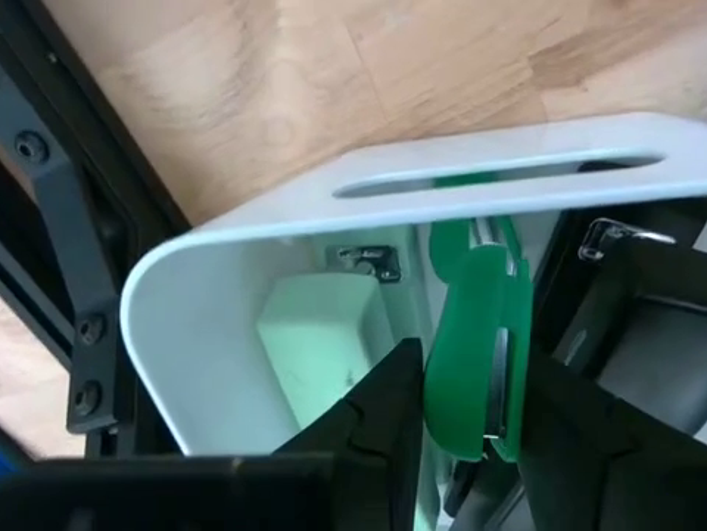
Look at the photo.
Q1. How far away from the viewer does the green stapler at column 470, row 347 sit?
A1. 8.8 cm

